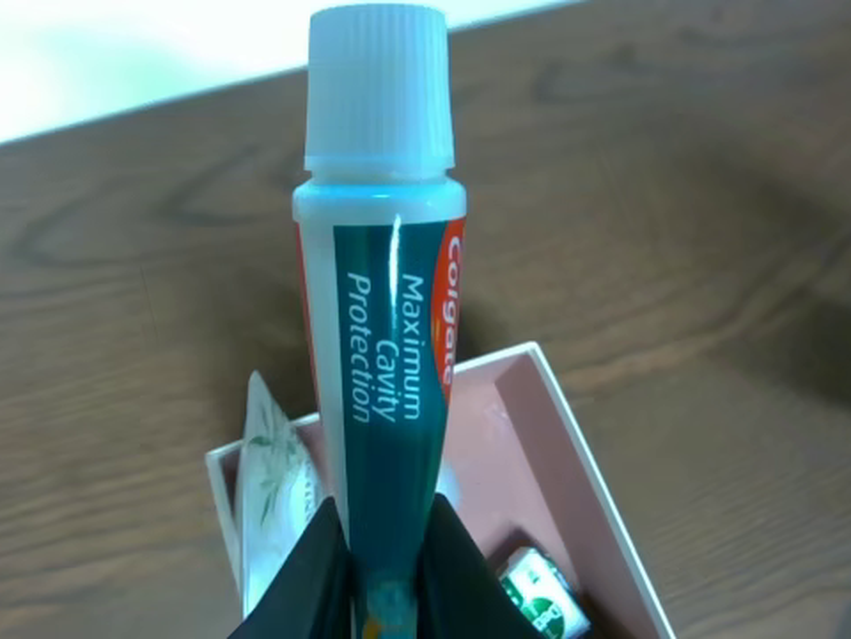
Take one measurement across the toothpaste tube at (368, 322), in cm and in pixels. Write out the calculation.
True span ≈ 1.7 cm
Endpoints: (307, 322), (456, 322)
Span in pixels = 456 - 307 = 149 px
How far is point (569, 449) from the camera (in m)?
0.320
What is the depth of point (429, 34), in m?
0.062
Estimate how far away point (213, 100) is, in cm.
48.4
